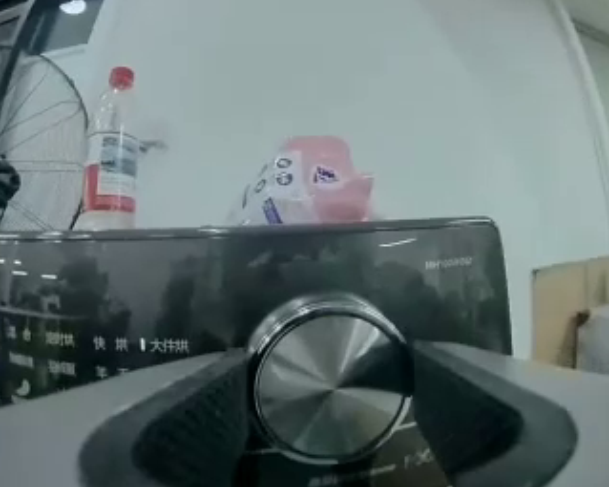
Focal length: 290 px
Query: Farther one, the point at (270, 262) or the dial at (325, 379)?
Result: Probably the point at (270, 262).
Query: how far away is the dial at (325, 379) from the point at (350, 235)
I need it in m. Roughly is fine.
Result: The distance is about 0.06 metres.
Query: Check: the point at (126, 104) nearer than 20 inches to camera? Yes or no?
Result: yes
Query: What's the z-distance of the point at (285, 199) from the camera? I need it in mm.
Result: 359 millimetres.
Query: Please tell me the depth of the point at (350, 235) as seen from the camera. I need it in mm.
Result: The depth is 124 millimetres.
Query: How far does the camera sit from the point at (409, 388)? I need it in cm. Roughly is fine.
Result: 10 centimetres, roughly.
